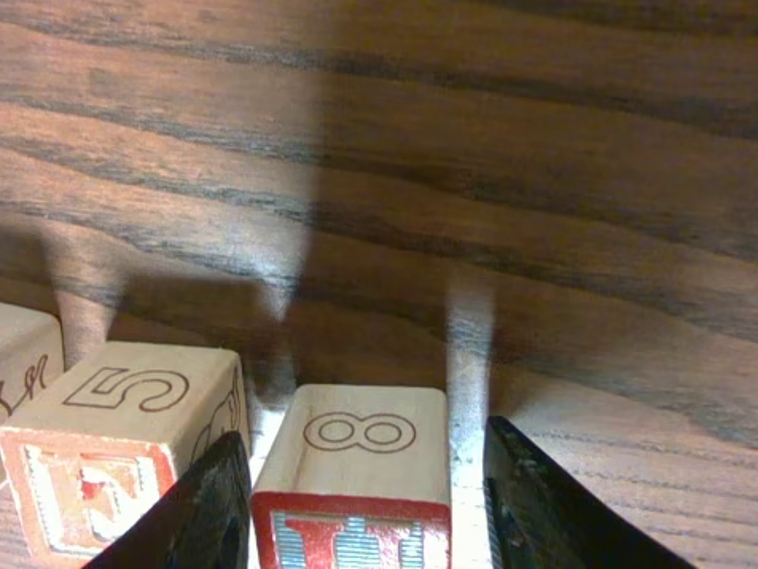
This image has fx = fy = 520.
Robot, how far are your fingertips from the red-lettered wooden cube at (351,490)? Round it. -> 2 centimetres
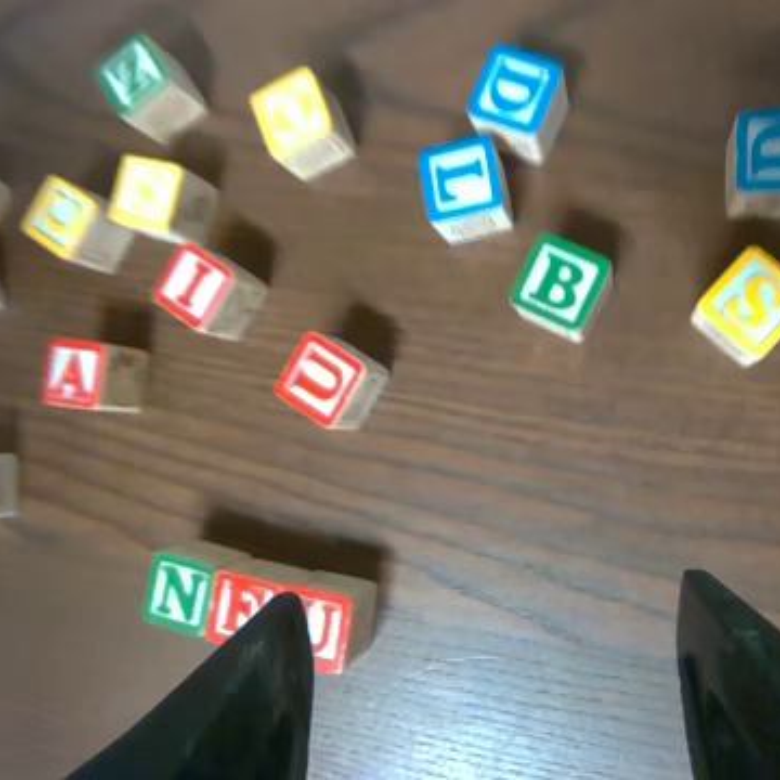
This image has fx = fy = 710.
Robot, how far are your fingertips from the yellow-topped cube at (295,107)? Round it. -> 26 centimetres
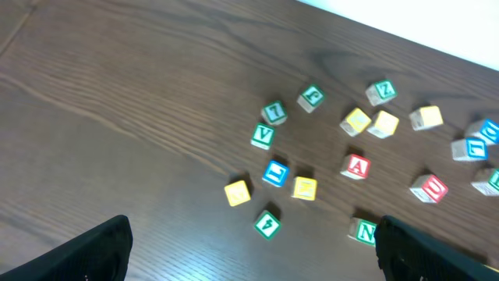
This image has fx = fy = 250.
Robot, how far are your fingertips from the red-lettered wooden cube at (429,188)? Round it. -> 39 centimetres
